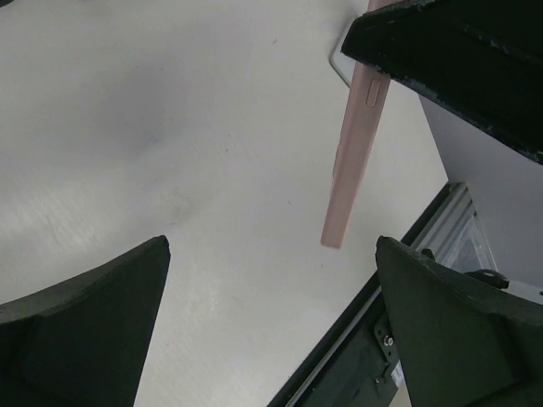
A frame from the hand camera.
The point at x=359, y=374 sits 49 centimeters from the camera.
The distance separating the point at x=440, y=33 and the point at x=176, y=270 is roughly 30 centimeters.
The distance between the lens and the point at x=176, y=270 is 35 centimeters.
The point at x=317, y=262 lies at roughly 46 centimeters from the camera.
